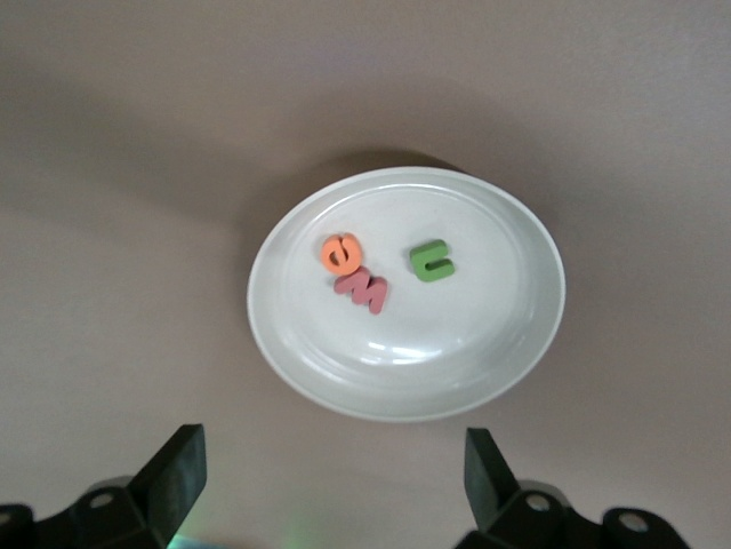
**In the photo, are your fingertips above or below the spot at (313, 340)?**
Below.

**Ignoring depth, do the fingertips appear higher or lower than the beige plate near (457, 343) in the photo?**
Lower.

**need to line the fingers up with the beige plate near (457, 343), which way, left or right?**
Right.

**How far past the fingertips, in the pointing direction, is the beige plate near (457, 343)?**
0.154 m.

